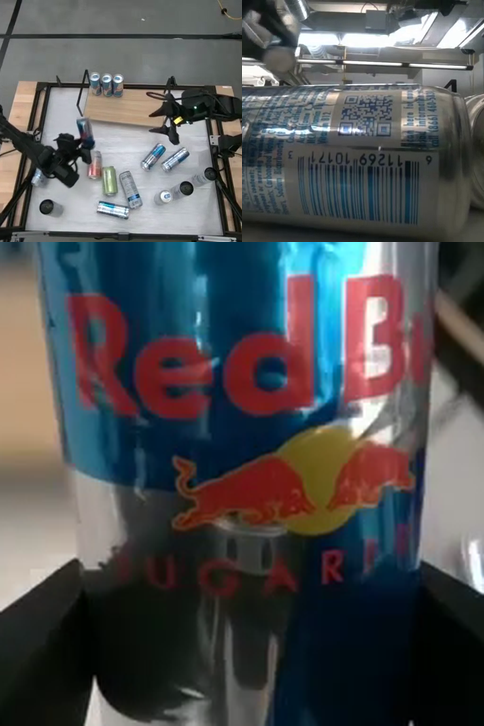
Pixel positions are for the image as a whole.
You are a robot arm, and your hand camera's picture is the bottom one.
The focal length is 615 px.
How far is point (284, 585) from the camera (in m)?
0.07
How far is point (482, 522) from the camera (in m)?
0.52
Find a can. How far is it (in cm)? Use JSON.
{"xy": [241, 455], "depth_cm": 6.7}
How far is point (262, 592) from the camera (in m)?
0.07
